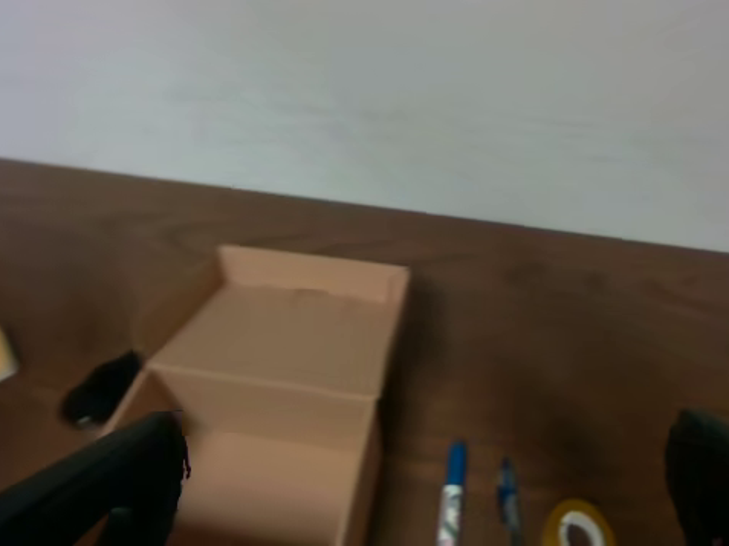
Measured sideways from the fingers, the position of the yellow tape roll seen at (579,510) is 12.8 cm right.
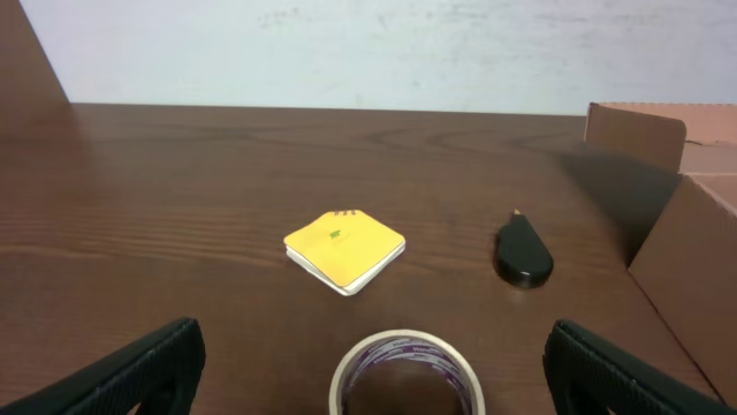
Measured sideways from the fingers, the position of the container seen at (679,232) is 22.9 cm right.
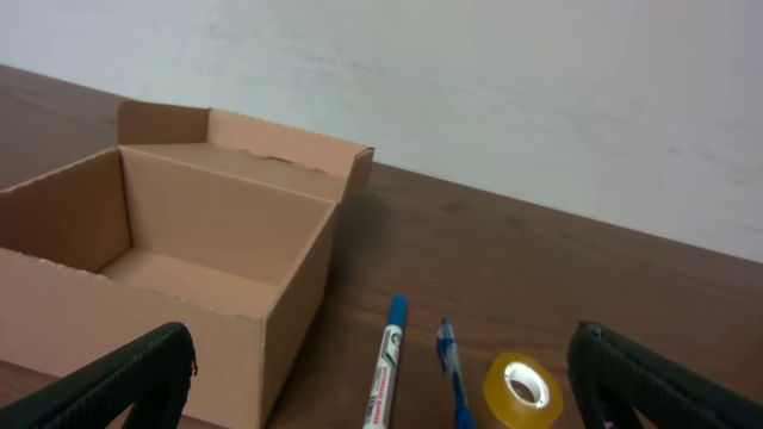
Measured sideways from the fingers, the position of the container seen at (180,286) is 16.8 cm left.
